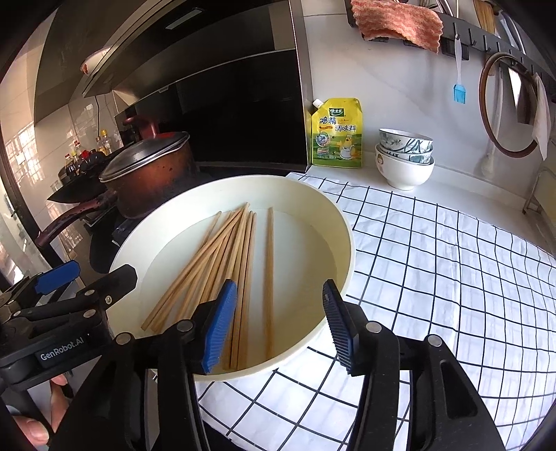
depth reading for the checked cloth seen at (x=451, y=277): 0.23 m.
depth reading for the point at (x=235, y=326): 0.20 m.
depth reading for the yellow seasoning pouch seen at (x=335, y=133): 0.46 m.
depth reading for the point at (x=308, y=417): 0.14 m.
